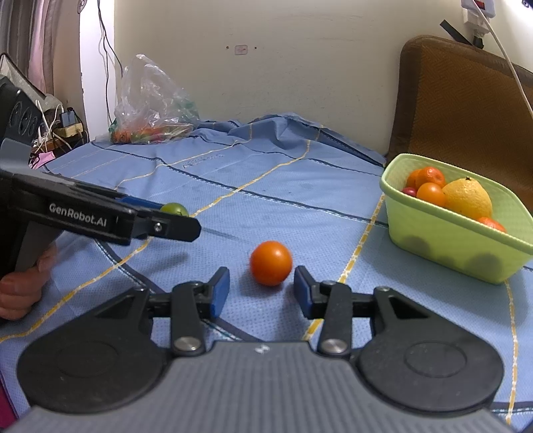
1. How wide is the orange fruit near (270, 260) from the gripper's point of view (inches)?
1.1 in
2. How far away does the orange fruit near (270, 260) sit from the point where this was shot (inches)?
6.0 in
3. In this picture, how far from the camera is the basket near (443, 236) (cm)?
15.4 cm
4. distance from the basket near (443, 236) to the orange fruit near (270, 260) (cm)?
13.5 cm
